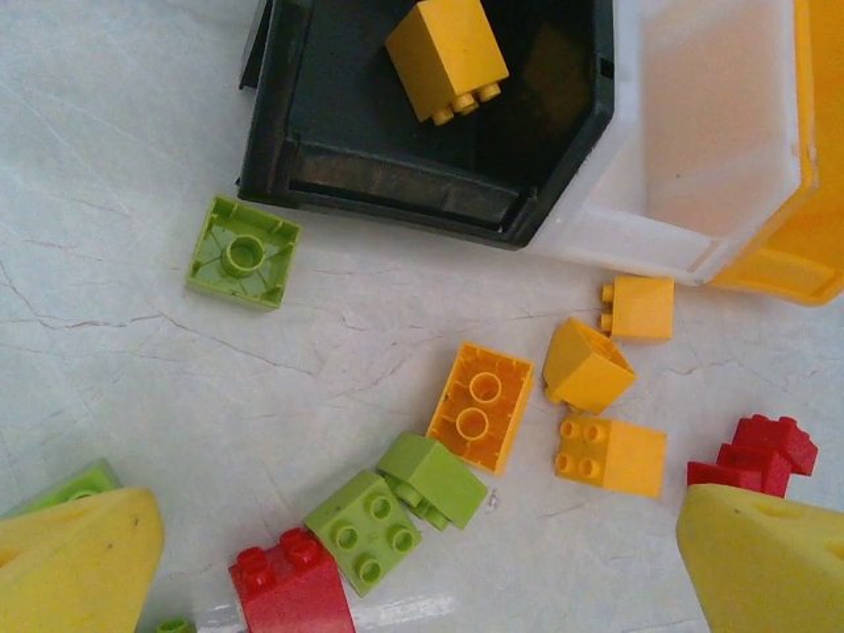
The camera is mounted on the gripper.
Q: Horizontally in the photo, is the path from the green lego at pixel (361,524) to the orange lego at pixel (616,455) to the right or to the left?
A: right
Q: In the picture, would the yellow-orange lego at pixel (482,405) be moved right or left to get to the black container at pixel (338,141)?
A: left
Q: If the robot picked up the black container at pixel (338,141), which way would it have to carry it in the image to reach the green lego at pixel (361,524), down or up?
A: down
